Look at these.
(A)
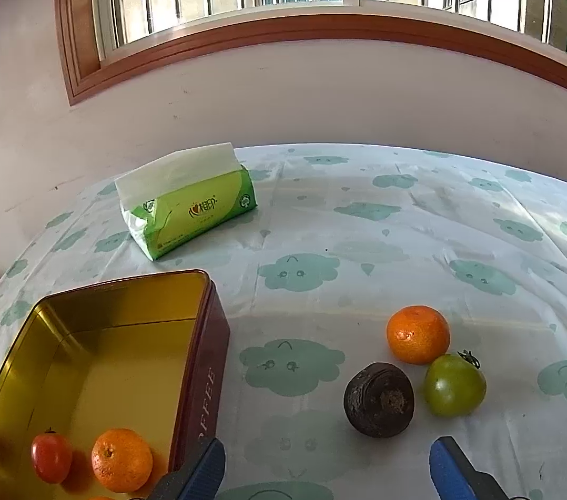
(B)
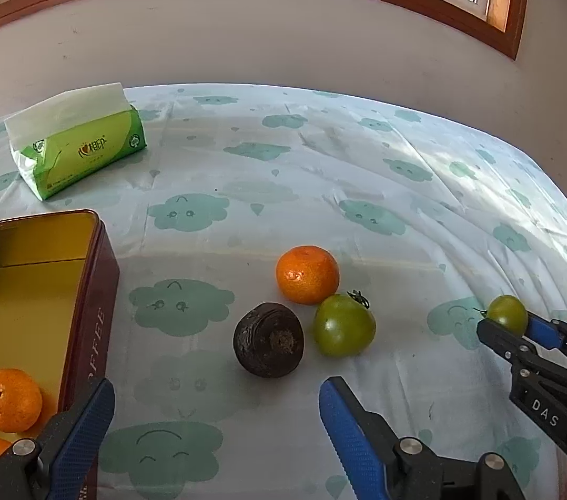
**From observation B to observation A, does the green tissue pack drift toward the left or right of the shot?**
right

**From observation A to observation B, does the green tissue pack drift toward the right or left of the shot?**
left

